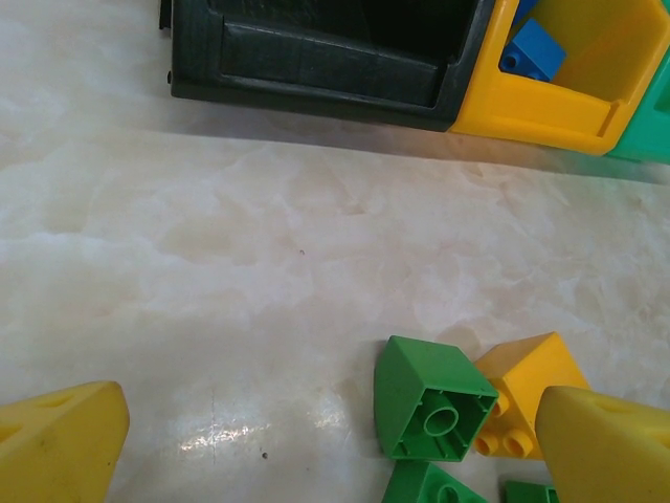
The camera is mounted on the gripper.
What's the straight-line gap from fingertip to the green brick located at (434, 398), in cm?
6.1
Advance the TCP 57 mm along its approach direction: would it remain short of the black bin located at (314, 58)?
Yes
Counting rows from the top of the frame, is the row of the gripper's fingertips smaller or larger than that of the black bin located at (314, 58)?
Larger
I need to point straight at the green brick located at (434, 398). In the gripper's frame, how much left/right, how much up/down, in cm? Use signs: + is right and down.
3.6, 3.4
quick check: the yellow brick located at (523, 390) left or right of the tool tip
right
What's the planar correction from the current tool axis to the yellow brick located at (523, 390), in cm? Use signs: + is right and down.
6.8, 3.5
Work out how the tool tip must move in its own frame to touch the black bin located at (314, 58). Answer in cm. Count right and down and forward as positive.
-0.6, -7.1, 9.6
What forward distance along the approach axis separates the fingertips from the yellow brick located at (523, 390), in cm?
4.1
